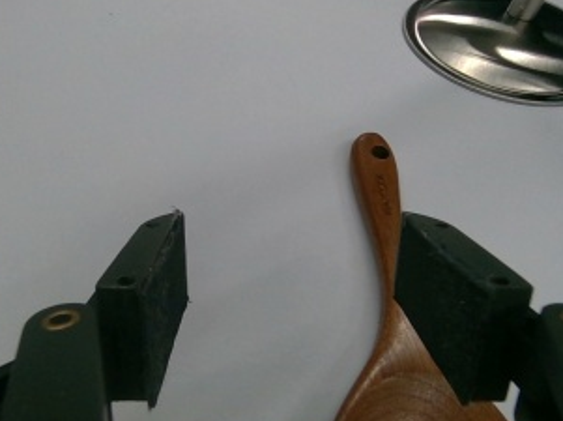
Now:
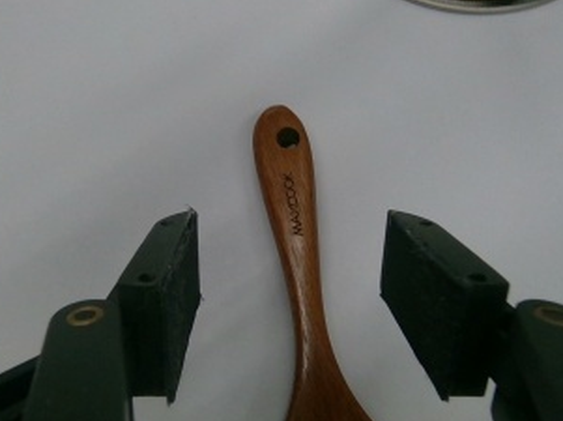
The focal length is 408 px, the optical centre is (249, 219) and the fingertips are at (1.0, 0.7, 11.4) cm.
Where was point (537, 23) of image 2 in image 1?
out of view
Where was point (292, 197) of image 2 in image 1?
[383, 189]
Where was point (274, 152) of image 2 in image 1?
[369, 159]
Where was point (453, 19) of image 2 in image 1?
[502, 105]
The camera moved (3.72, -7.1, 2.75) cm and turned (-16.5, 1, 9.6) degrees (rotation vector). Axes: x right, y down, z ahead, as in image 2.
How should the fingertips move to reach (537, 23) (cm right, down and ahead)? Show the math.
Same point in image 1: out of view, so can't triangulate
Depth ≈ 19.3 cm
Right of the camera ≈ 13.8 cm
Down from the camera ≈ -9.4 cm
Offset = (right, down, depth) − fingertips = (13.8, -9.4, 19.3) − (1.0, 0.7, 11.4) = (12.8, -10.1, 7.9) cm
Between the fingers? no
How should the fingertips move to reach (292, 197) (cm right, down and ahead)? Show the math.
Same point in image 1: (383, 189)
Lens distortion: small
Corrected for the turn = (383, 189) rotated by (16.5, -1, -9.6) degrees = (367, 42)
Parallax in y = 42 − 197 = -155 px
Pixels from centre = 42 − 219 = -177 px
Depth = (focal length × move down − pixels from centre × move ahead) ÷ parallax = (408 × (-7.1) − (-177) × 2.75) ÷ (-155) = (-2896.8 − (-486.75)) ÷ (-155) = -2410.05 ÷ (-155) = 15.5 cm
Right of the camera = (x − centre x) × depth ÷ focal length = (292 − 249) × 15.5 ÷ 408 = 1.6 cm
Down from the camera = (y − centre y) × depth ÷ focal length = (197 − 219) × 15.5 ÷ 408 = -0.8 cm
Offset = (right, down, depth) − fingertips = (1.6, -0.8, 15.5) − (1.0, 0.7, 11.4) = (0.6, -1.5, 4.1) cm
Between the fingers? no
